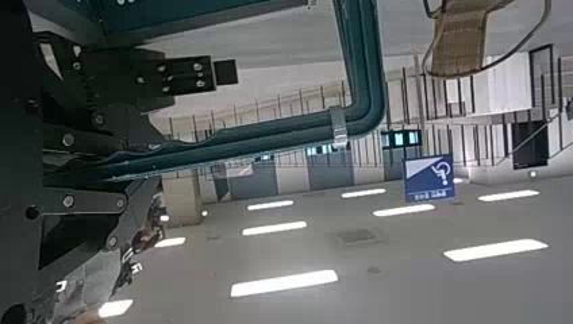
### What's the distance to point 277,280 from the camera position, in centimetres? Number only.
372.0

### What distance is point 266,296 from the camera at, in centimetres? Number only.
341.4

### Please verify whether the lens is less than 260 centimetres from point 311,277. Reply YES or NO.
NO.

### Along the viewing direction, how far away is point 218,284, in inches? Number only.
151.8

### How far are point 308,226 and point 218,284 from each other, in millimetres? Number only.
2225

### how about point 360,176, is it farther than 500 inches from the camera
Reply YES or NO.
NO.

